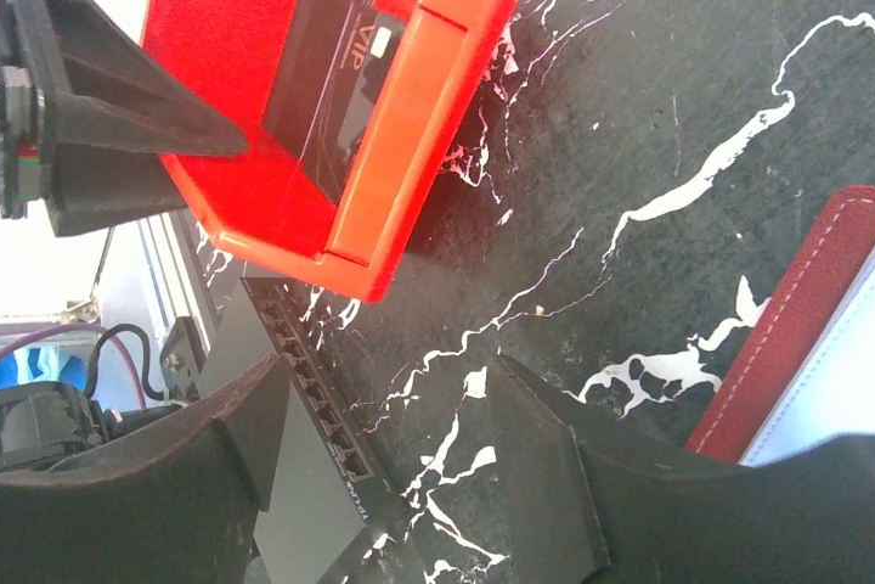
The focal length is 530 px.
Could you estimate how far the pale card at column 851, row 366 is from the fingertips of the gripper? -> ~4.3 in
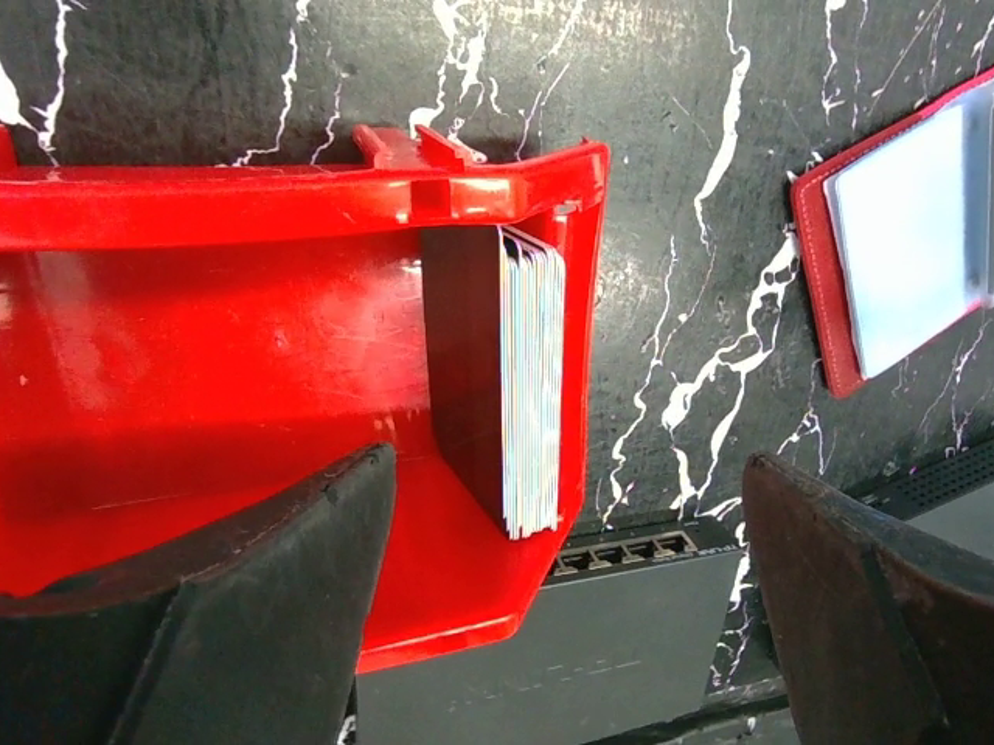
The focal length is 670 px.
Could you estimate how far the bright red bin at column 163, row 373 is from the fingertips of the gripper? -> ~4.9 in
